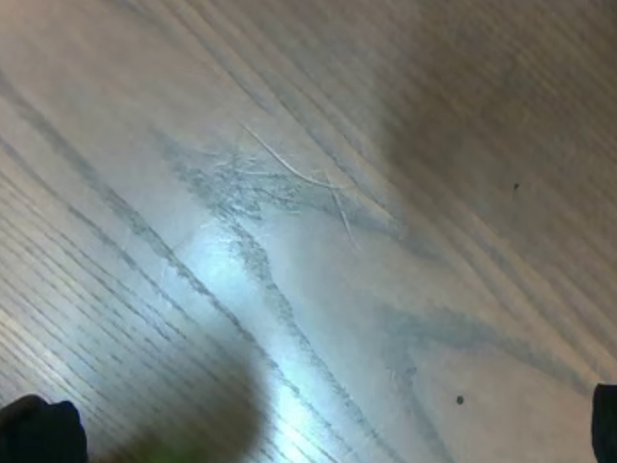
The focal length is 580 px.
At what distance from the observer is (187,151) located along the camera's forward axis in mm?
242

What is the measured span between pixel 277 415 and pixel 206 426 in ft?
0.110

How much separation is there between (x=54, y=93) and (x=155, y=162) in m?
0.052

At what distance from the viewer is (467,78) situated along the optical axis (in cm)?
22.1

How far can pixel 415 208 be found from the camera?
0.761 feet

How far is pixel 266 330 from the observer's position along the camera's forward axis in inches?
9.87

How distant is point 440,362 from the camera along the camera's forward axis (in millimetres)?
242

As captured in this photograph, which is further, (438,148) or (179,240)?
(179,240)

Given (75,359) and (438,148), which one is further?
(75,359)

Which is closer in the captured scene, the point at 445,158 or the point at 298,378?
the point at 445,158

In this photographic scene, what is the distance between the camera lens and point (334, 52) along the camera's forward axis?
226mm

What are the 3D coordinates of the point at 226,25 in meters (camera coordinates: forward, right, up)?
(0.231, -0.033, 0.083)

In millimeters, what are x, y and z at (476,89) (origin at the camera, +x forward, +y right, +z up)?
(221, 65, 55)

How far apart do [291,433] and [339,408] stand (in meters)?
0.025

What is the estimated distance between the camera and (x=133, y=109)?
242 millimetres

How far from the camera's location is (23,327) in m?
0.268

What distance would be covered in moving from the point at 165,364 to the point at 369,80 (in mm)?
152

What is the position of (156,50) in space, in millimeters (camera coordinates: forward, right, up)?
(237, -62, 74)

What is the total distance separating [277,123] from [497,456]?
0.169m

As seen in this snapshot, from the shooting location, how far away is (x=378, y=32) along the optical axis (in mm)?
223

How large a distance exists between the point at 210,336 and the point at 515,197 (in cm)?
14.1
